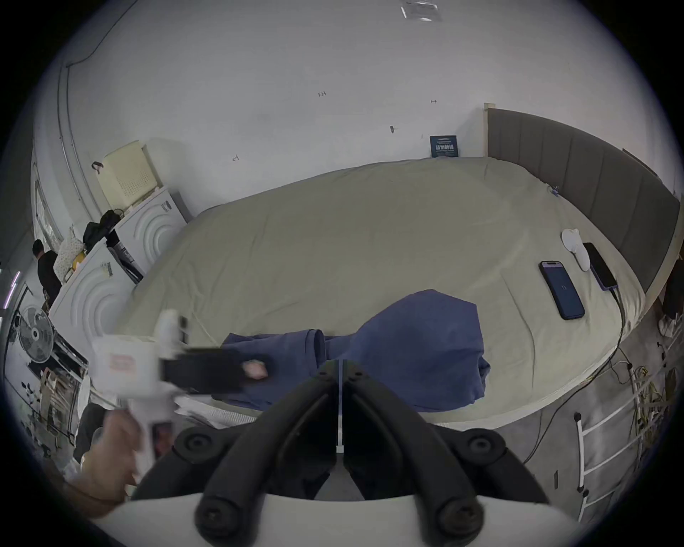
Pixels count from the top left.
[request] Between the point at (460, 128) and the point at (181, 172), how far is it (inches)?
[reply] The distance is about 75.3 inches.
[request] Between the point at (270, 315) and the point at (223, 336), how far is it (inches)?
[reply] The distance is about 4.7 inches.
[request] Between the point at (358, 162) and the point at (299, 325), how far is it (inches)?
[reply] The distance is about 42.1 inches.
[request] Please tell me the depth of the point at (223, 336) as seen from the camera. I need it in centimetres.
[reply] Somewhere near 36.4 centimetres.
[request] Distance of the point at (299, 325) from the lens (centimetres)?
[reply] 34.8 centimetres, roughly.
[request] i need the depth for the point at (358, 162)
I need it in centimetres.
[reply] Looks like 108.7 centimetres.
